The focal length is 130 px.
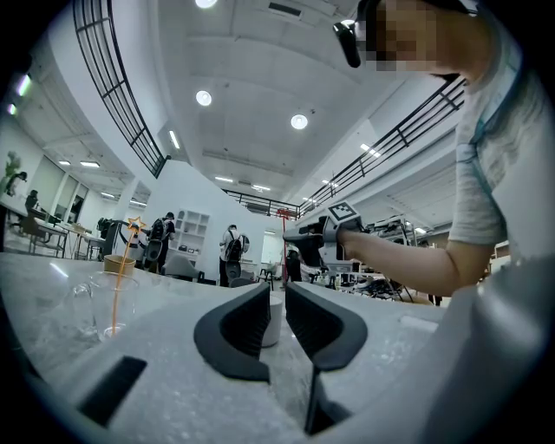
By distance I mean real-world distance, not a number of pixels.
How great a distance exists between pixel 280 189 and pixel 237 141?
13.369 ft

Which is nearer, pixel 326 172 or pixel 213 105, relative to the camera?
pixel 213 105

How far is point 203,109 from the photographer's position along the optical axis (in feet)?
12.524

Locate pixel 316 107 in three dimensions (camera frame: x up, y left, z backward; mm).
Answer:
(3910, -1360, -3683)

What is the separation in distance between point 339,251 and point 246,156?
7116mm

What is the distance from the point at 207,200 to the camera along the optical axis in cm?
367.5

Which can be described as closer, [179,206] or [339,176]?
[179,206]

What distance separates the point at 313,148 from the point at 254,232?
4.557 meters

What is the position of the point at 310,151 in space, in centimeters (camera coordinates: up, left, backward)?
(317.5, -148.6, -563.0)

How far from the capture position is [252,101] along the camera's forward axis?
368.3 cm

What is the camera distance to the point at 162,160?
3507 mm

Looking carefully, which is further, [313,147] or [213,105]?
[313,147]

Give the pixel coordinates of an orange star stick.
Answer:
(116, 300)

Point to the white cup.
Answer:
(274, 321)

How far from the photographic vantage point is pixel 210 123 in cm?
447.5

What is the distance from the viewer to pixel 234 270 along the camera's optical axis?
8.103 ft

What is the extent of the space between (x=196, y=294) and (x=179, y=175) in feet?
15.309

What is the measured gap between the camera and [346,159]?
17.141ft

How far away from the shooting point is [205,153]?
6095mm
